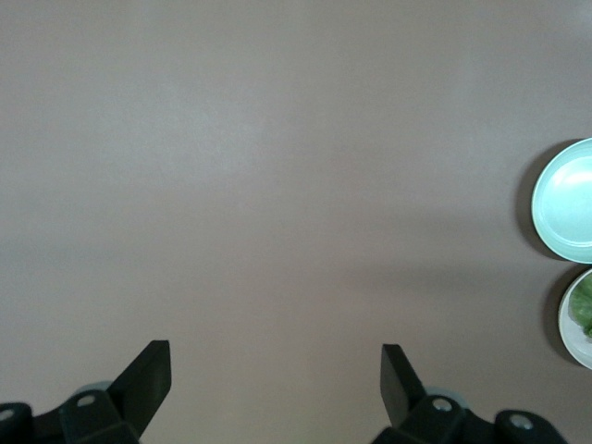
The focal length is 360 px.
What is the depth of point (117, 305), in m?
0.639
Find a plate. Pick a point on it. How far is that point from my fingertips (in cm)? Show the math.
Where the fingertips would meet: pixel (276, 361), depth ≈ 16.4 cm
Plate: pixel (561, 194), depth ≈ 56.6 cm
Forward = object depth − fingertip depth = 56.6 − 16.4 = 40.2 cm
Right of the fingertips ≈ 42.9 cm
Down from the fingertips ≈ -11.2 cm
Distance = √(forward² + right² + down²) = √(40.2² + 42.9² + (-11.2)²) = 59.8 cm
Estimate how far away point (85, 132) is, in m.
0.598
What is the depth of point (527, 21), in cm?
54.1
